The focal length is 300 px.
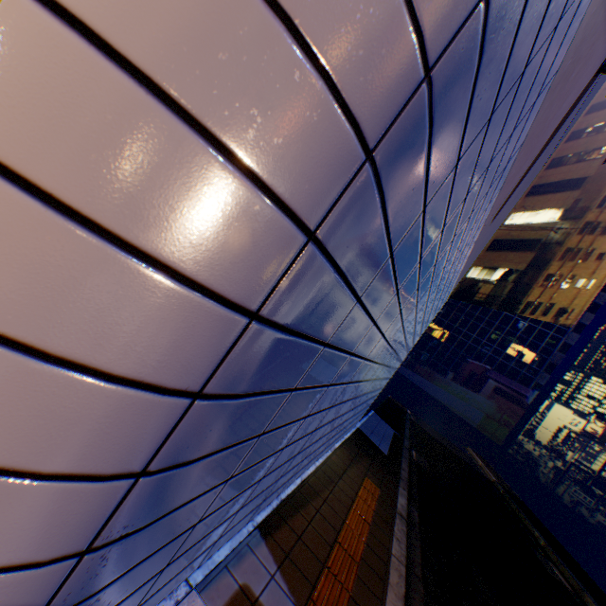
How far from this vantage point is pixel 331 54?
67 centimetres

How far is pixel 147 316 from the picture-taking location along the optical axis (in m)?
0.68

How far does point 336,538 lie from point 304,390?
3039mm

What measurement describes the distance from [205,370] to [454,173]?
154 cm

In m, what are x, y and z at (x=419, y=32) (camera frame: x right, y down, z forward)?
(0.29, -0.68, 0.76)

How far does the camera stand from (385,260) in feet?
4.91

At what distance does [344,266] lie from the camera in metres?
1.11

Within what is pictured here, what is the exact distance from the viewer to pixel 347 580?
3.11 m

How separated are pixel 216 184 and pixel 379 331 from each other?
7.02 feet

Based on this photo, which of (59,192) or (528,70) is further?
(528,70)

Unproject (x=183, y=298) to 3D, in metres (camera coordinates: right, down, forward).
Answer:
(-0.28, -0.01, 0.70)

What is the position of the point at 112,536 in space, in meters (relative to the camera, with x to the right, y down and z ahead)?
(-0.58, 0.71, 0.92)

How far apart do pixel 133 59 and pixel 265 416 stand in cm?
130

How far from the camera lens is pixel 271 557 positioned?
9.11ft

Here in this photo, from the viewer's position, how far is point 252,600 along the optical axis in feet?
7.57

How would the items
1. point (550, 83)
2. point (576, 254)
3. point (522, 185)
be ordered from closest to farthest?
point (550, 83) → point (522, 185) → point (576, 254)

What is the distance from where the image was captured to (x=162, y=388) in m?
0.77

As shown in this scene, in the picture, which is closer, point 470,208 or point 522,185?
point 470,208

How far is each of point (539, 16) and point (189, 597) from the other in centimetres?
369

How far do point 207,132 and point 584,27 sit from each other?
3136 mm

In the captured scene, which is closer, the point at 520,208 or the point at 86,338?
the point at 86,338

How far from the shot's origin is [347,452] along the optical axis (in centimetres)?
639

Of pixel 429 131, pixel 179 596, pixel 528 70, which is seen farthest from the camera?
pixel 179 596
